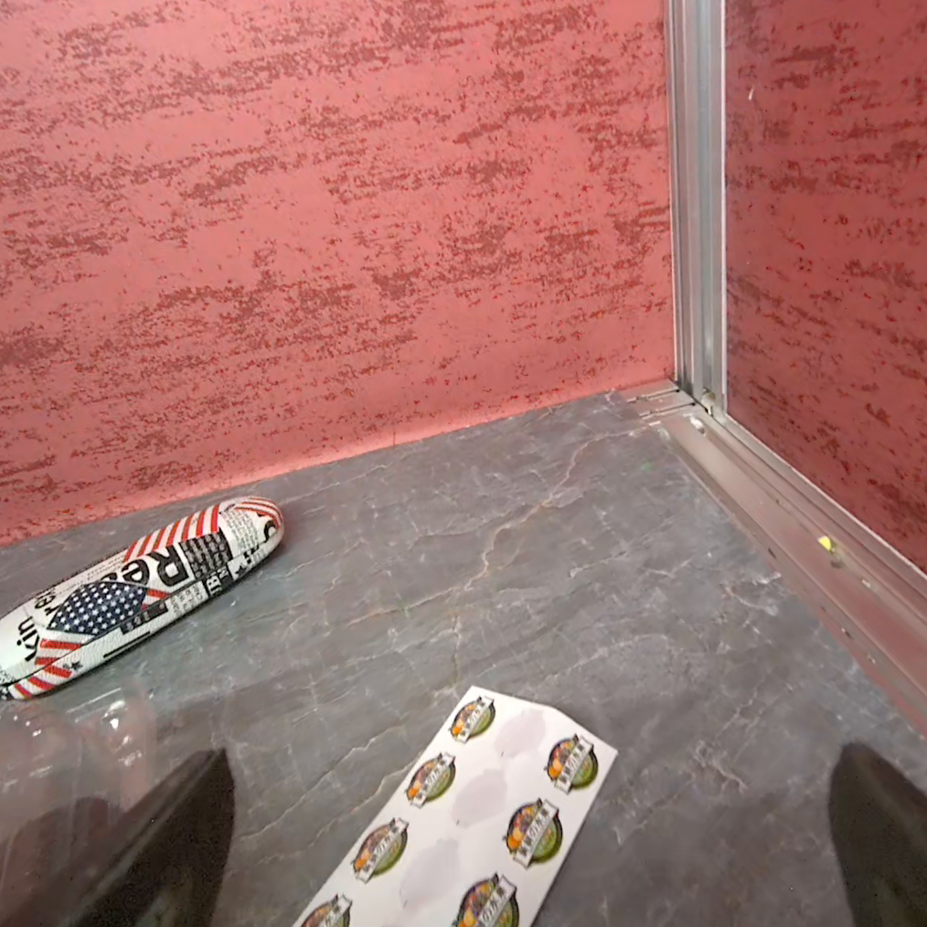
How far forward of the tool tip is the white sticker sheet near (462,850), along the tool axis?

The axial distance from the jaws to the white sticker sheet is 73 mm.

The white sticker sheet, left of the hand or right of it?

For alignment with the white sticker sheet, the direction of travel is left.

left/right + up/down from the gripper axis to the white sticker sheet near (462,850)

The alignment correction needed for the white sticker sheet near (462,850) in the gripper's frame is 22 mm to the left and 133 mm down.

